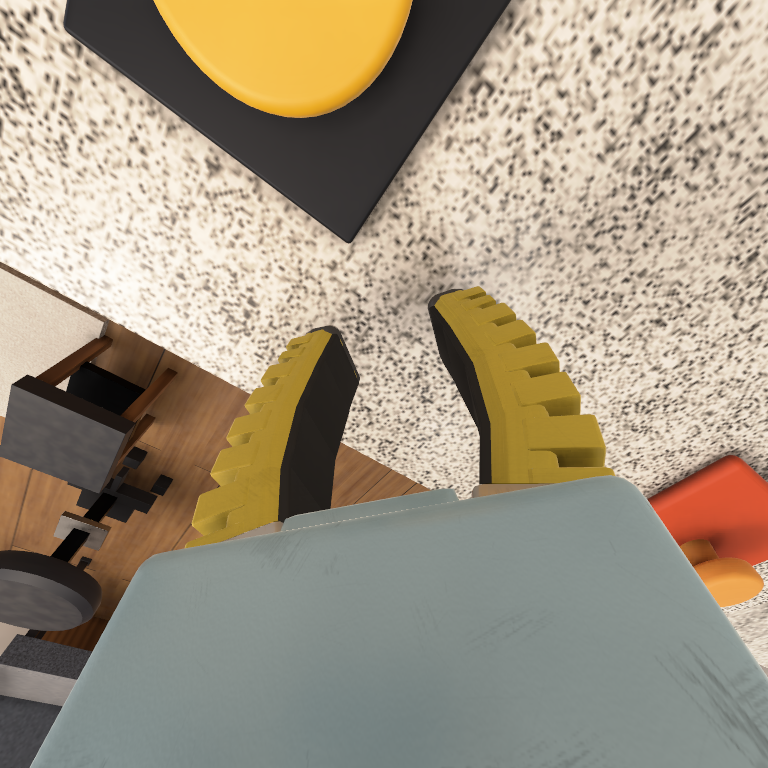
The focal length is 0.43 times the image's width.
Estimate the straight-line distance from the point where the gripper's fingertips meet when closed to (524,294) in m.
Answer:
0.075

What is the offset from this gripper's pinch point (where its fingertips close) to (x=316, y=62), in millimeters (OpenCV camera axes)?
(-21, -71, -45)

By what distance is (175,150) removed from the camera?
137 mm

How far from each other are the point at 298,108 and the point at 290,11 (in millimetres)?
19

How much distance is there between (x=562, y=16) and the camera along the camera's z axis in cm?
11.6

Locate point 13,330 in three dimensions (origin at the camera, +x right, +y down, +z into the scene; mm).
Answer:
(-1201, -173, 1144)

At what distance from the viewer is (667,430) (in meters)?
0.214

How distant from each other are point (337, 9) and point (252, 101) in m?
0.031

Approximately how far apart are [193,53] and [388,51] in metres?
0.052

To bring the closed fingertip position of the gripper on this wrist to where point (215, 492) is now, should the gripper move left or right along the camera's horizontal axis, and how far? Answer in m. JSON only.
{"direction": "left", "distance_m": 0.042}

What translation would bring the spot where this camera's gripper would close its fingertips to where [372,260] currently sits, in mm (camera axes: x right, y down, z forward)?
(-8, -41, 20)

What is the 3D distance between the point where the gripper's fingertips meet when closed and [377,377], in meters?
0.057

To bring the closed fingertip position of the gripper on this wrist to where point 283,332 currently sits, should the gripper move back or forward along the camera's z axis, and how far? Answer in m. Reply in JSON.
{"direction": "forward", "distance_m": 0.041}

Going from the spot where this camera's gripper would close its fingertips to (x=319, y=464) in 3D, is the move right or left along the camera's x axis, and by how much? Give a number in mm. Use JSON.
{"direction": "left", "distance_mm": 22}

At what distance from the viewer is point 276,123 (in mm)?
124

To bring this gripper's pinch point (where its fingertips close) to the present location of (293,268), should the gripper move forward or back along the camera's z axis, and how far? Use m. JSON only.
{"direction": "forward", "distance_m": 0.023}

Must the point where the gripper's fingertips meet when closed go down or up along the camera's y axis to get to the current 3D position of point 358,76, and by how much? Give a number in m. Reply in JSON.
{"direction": "up", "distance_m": 0.069}

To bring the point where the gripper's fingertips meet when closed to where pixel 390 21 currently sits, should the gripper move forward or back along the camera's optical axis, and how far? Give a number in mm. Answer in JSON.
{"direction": "back", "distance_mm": 50}

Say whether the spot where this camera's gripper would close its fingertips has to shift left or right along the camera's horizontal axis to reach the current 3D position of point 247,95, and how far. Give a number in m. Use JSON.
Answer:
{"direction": "left", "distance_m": 0.041}

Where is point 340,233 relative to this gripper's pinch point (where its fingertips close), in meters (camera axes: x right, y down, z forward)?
(-0.021, -0.047, 0.005)
